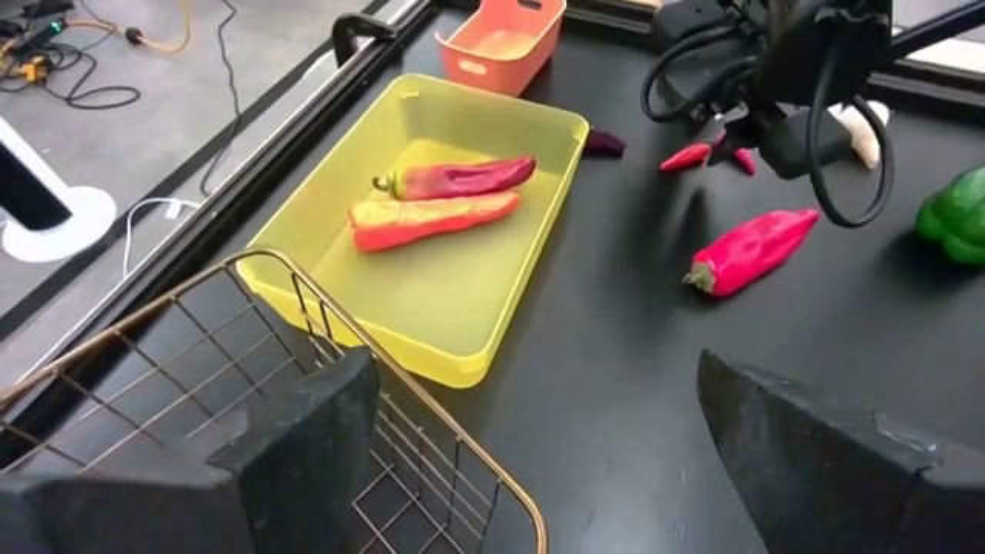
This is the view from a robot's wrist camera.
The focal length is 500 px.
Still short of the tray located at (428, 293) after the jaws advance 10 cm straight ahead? Yes
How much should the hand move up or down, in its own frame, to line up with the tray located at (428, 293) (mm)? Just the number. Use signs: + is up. -91
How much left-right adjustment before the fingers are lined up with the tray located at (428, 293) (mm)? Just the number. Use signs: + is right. -66
